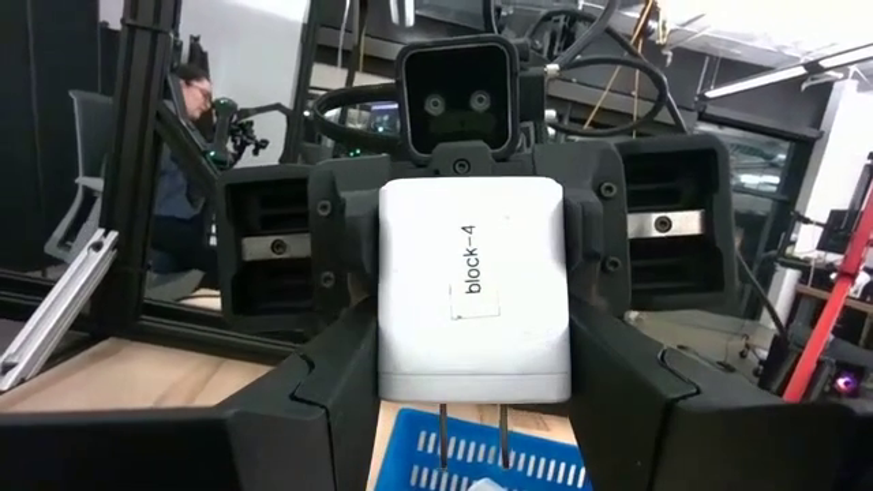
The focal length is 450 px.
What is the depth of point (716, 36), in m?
3.814
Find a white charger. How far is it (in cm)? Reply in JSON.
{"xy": [474, 315], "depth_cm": 8.8}
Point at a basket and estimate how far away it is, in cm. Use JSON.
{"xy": [547, 468], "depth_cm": 30.0}
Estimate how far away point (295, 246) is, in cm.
15.1
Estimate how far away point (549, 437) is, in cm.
41.8
